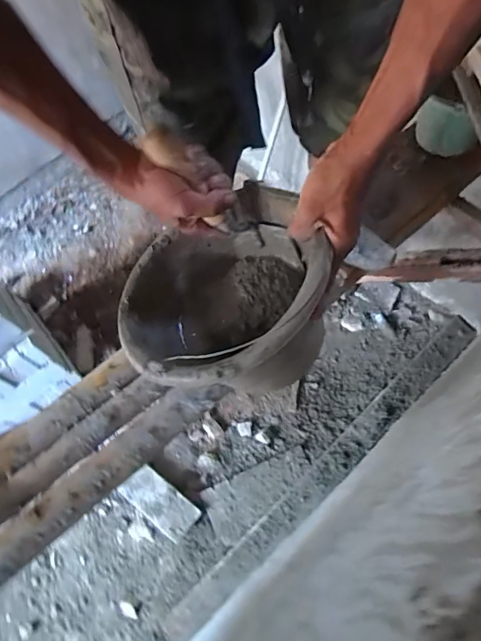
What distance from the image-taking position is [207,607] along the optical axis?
200.1 cm

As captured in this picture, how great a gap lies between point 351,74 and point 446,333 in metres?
2.401

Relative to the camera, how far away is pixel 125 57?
494 mm

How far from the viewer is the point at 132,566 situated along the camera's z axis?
7.179ft

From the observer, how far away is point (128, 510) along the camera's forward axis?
2300 mm

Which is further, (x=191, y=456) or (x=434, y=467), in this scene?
(x=191, y=456)

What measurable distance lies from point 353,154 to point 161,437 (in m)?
0.707

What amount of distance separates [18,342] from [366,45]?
1987 millimetres

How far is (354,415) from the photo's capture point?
250.4 cm

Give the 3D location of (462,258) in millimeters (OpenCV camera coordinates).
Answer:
(780, -213, 1508)

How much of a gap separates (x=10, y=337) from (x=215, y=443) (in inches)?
49.04

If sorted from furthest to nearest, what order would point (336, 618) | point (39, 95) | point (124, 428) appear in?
point (124, 428)
point (336, 618)
point (39, 95)

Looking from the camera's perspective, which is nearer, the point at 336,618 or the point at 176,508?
the point at 336,618

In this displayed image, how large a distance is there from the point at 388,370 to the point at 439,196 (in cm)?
158.0

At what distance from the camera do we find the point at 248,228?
516 mm

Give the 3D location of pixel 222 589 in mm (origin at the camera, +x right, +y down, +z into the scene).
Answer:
(-89, 1364, 2039)

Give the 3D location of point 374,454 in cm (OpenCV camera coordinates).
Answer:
(73.9, 74.1, 228.2)

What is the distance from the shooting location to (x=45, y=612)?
213.2 centimetres

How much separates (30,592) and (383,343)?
2.563 meters

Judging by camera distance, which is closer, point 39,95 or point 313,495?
point 39,95

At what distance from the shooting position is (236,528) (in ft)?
7.251

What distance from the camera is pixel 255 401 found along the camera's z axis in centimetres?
261.2

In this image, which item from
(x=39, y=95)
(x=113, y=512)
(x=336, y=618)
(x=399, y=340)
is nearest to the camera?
(x=39, y=95)
